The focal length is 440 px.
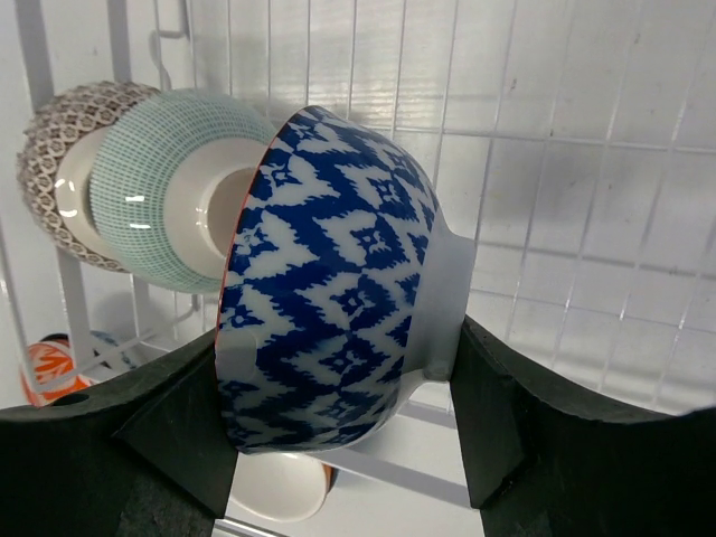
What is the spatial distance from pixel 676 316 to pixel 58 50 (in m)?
0.493

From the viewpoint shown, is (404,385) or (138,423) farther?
(404,385)

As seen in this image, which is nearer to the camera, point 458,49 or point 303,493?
point 458,49

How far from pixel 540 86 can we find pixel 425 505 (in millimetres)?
321

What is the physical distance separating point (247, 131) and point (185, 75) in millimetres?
154

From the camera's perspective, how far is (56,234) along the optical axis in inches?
9.09

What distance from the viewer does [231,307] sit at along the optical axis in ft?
0.321

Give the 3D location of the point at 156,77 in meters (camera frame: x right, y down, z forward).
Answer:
(-0.161, -0.144, 0.333)

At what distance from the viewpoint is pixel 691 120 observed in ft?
0.736

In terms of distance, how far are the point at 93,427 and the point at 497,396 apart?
7.1cm

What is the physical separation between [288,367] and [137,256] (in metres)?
0.145

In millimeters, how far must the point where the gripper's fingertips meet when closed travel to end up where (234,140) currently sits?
112

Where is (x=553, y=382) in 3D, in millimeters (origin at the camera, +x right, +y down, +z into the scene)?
(37, 23, 87)

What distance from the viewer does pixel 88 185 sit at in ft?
0.689

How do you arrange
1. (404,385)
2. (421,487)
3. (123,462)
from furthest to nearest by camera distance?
(421,487), (404,385), (123,462)

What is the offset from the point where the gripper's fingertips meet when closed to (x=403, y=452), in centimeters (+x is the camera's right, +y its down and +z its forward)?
(3.5, 13.0, 20.1)

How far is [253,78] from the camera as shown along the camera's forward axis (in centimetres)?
30.4

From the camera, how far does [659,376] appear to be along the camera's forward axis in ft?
0.871

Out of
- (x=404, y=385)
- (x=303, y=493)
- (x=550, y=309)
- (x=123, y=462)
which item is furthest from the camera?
(x=303, y=493)

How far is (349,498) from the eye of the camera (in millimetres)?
385

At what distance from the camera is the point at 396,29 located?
0.263 meters

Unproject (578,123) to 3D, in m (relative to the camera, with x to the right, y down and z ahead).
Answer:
(0.118, -0.079, 0.243)

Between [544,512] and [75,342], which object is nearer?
[544,512]

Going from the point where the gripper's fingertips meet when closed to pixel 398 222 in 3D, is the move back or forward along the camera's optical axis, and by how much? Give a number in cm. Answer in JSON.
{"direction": "back", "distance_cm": 3.7}

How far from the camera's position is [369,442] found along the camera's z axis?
35.8 centimetres

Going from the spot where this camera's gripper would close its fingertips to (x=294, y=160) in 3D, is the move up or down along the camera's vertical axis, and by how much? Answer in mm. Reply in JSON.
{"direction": "up", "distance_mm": 44}

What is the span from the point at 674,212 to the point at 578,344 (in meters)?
0.094
